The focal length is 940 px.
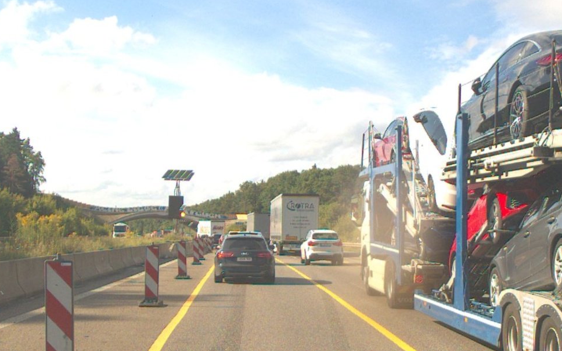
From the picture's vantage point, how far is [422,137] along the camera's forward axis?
18248mm

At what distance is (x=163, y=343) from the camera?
12840 millimetres

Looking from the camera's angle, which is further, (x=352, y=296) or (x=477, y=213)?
(x=352, y=296)

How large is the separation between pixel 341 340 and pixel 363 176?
10.6 metres

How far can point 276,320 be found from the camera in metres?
16.4

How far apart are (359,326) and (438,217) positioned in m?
2.60

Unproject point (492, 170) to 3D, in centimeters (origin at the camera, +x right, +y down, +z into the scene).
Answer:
(275, -5, 1224)

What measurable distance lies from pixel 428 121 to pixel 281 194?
1773 inches

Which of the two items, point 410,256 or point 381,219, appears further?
point 381,219

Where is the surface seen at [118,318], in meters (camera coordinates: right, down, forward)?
(-2.86, 2.40, 16.41)

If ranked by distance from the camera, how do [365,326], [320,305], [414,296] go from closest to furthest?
[365,326], [414,296], [320,305]

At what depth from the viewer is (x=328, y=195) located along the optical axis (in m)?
63.2

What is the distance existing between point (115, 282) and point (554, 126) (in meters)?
19.2

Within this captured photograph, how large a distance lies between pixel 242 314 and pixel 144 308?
2.40 m

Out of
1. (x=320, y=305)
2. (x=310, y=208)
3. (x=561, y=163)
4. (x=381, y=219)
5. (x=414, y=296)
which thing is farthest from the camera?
(x=310, y=208)

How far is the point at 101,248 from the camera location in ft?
114

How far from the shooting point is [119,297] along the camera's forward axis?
2177 cm

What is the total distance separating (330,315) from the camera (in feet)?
57.0

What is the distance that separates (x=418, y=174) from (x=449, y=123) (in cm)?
105

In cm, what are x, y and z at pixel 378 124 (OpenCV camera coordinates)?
(224, -111, 2157)

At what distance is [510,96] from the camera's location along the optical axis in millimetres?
11681

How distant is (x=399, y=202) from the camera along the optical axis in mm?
19233

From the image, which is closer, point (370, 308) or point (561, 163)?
point (561, 163)
